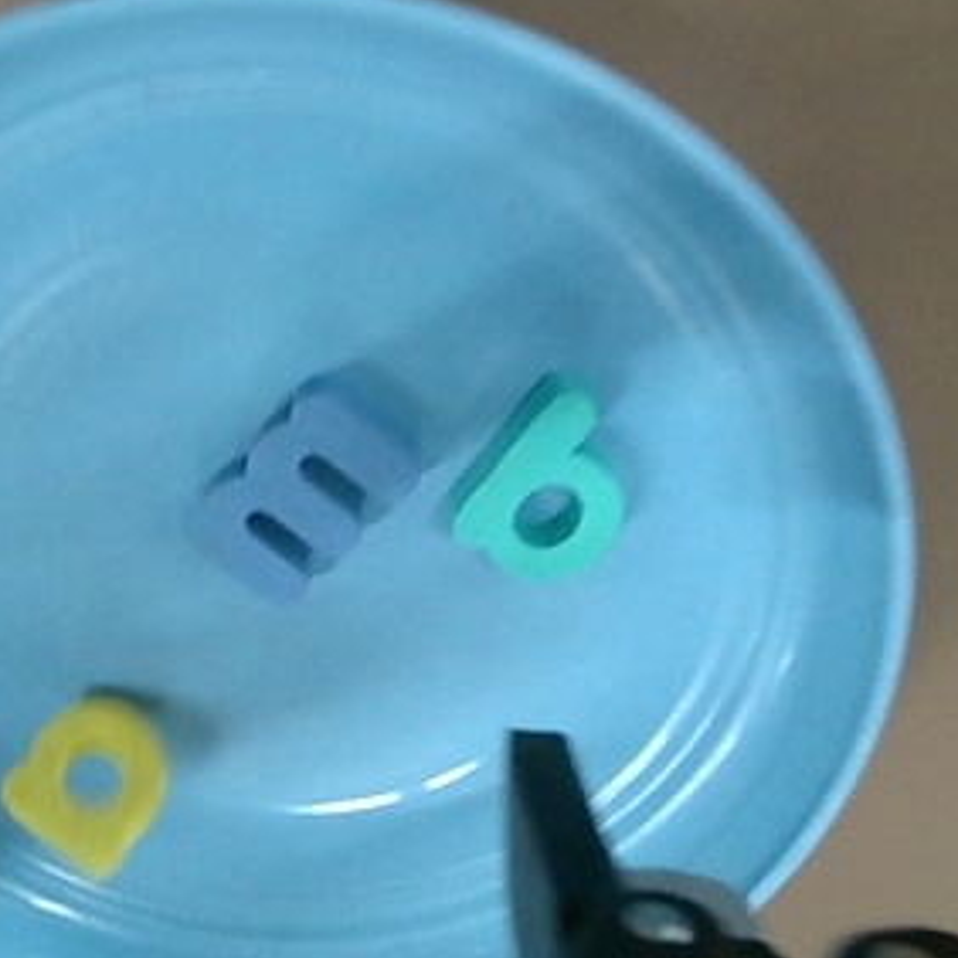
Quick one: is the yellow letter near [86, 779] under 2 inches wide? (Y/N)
Y.
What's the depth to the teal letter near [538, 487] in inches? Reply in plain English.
8.5 inches from the camera.
